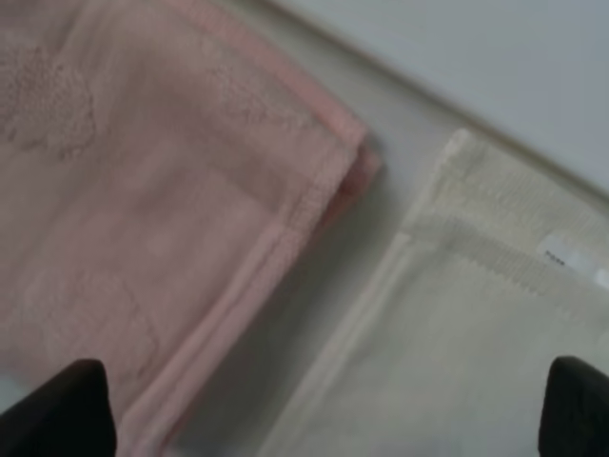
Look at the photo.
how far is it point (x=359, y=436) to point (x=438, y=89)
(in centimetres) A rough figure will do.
Approx. 11 cm
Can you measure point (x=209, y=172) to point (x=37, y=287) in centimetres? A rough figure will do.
Approx. 6 cm
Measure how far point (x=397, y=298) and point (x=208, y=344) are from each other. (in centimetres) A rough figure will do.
Approx. 6 cm
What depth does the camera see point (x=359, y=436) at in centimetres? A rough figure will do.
Approx. 18 cm
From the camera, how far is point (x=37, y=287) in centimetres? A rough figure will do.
Approx. 17 cm
